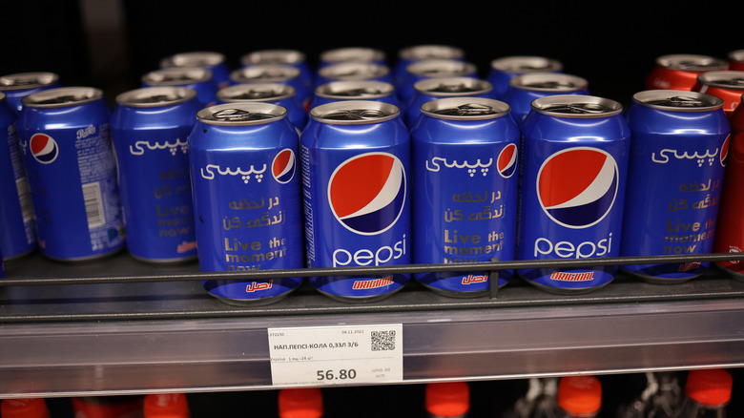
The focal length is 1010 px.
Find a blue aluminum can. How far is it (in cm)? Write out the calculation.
Position in the image: (246, 198)
Edge pixels: (238, 103), (254, 303)
Size in the image = sqrt((254 - 238)**2 + (303 - 103)**2) = 201 px
Physical size ~ 11.6 cm
Depth = focal length * physical size / size in the image = 1010 * 11.6 / 201 = 58.3 cm
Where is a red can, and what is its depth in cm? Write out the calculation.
Position in the image: (681, 71)
Edge pixels: (646, 79), (725, 61)
Size in the image = sqrt((725 - 646)**2 + (79 - 61)**2) = 81 px
Physical size ~ 5.9 cm
Depth = focal length * physical size / size in the image = 1010 * 5.9 / 81 = 73.6 cm
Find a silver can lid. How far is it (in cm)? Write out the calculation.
Position in the image: (576, 106)
Edge pixels: (532, 105), (622, 108)
Size in the image = sqrt((622 - 532)**2 + (108 - 105)**2) = 90 px
Physical size ~ 5.5 cm
Depth = focal length * physical size / size in the image = 1010 * 5.5 / 90 = 61.7 cm
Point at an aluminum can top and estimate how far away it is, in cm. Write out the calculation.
Position in the image: (677, 100)
Edge pixels: (633, 97), (722, 103)
Size in the image = sqrt((722 - 633)**2 + (103 - 97)**2) = 89 px
Physical size ~ 5.4 cm
Depth = focal length * physical size / size in the image = 1010 * 5.4 / 89 = 61.3 cm
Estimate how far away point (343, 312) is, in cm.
59.7
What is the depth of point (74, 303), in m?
0.615
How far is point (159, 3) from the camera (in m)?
0.908
